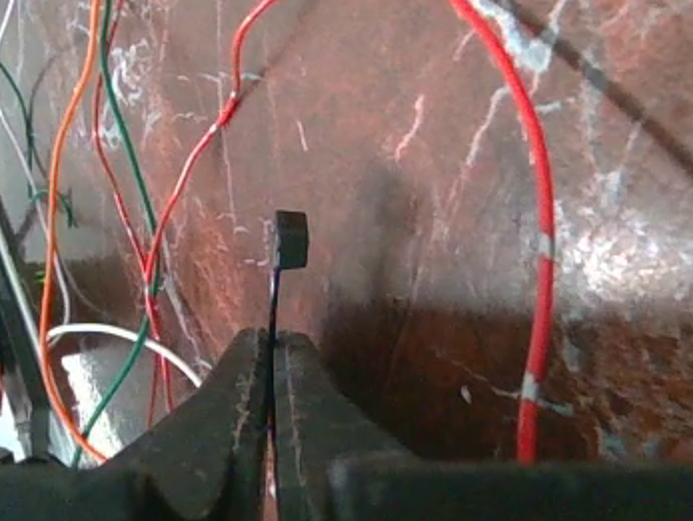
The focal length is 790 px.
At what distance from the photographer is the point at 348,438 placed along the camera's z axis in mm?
90

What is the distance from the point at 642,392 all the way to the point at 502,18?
48 millimetres

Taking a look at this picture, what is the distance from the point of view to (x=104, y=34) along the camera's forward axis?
226mm

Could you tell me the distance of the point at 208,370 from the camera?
0.666ft

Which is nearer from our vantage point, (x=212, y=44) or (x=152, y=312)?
(x=212, y=44)

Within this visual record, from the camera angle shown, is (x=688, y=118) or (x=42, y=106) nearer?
(x=688, y=118)

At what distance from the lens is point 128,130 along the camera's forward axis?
0.23 metres

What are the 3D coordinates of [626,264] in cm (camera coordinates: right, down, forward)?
(3.1, 0.0, 9.0)

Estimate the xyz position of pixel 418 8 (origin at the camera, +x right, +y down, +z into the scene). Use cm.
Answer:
(1.0, -3.6, 11.2)

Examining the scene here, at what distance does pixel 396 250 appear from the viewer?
0.411 ft

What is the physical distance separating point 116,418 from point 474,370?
8.21 inches

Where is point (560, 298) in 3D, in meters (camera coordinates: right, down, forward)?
(0.026, 0.005, 0.098)

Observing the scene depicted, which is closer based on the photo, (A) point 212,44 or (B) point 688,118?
(B) point 688,118

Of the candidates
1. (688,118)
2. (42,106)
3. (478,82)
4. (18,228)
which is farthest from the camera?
(18,228)

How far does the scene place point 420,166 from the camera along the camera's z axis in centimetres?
11.7

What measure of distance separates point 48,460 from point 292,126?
12.44 inches

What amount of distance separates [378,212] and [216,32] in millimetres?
66

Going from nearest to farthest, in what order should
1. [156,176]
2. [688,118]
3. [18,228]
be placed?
[688,118] < [156,176] < [18,228]

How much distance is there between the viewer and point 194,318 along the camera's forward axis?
20.6cm

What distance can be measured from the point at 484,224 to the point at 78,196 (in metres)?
0.22

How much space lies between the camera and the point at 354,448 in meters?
0.09

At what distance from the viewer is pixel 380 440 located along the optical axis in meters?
0.09

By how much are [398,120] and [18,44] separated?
283 mm
